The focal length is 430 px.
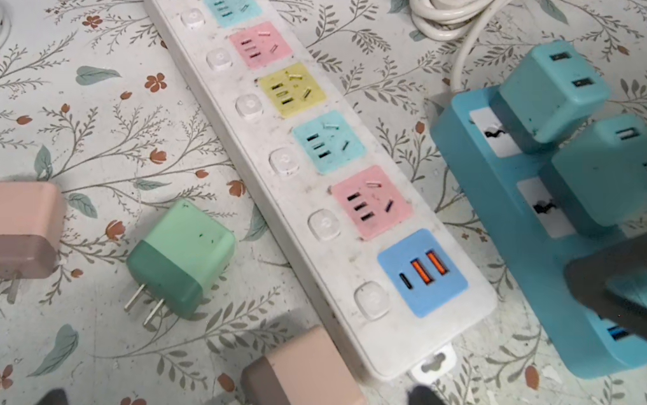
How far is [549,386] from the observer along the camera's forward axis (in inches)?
10.02

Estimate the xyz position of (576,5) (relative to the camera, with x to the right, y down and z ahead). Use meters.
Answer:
(0.210, -0.161, 0.409)

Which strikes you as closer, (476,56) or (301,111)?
(301,111)

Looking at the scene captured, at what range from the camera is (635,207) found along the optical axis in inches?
9.07

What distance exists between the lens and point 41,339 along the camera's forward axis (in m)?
0.204

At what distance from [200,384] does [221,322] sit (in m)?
0.030

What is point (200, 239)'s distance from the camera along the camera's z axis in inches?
8.69

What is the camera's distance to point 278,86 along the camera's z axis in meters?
0.273

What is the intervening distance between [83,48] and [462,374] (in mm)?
317

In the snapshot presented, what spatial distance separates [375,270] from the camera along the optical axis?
231mm

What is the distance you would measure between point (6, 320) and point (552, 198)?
1.002 feet

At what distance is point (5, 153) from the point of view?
0.241 m

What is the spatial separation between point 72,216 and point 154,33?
0.506 feet

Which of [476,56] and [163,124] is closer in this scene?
[163,124]

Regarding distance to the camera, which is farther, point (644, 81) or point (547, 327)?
point (644, 81)

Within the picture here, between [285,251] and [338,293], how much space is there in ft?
0.137

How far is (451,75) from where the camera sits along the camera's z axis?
344 millimetres

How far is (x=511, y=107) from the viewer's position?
277 mm

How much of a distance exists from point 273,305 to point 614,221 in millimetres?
171

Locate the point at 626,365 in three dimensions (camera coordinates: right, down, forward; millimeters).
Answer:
(134, 68, 235)

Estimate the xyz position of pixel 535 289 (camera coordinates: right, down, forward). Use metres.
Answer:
(0.110, 0.043, 0.266)

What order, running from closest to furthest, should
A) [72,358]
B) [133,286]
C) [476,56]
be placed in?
[72,358] < [133,286] < [476,56]

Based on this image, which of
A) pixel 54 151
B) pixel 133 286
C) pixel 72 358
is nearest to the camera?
pixel 72 358
